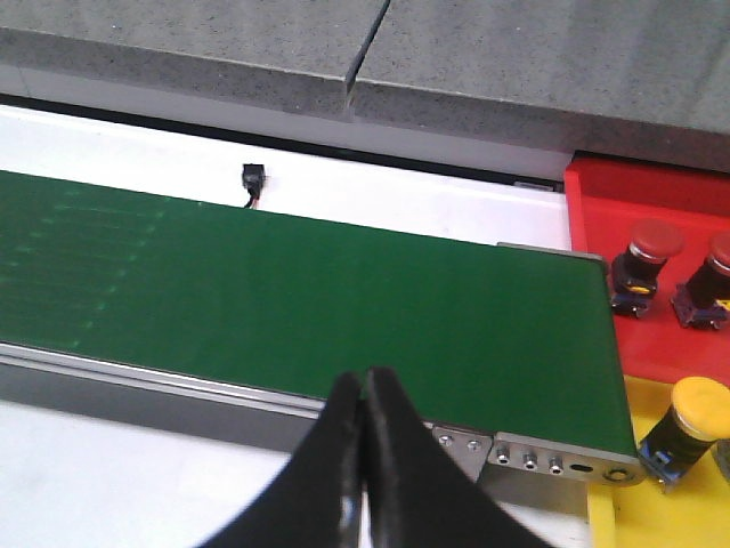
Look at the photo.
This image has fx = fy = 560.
Query: Depth ordering question: the point at (708, 137) in front of the point at (282, 162) relative to the camera?
1: Yes 2: No
Result: 1
Query: How much distance separates the camera from the point at (70, 56)?
1: 37 inches 2: 22 inches
Result: 2
Query: Which one is more in the foreground, the point at (186, 214) or the point at (550, 204)?
1: the point at (550, 204) 2: the point at (186, 214)
Result: 2
Query: What is the depth value of the point at (535, 61)?
1: 22 inches 2: 39 inches
Result: 1
Query: Guess how far the point at (309, 32) is from the lens.
1: 79 inches 2: 43 inches 3: 23 inches 4: 148 inches
Result: 3
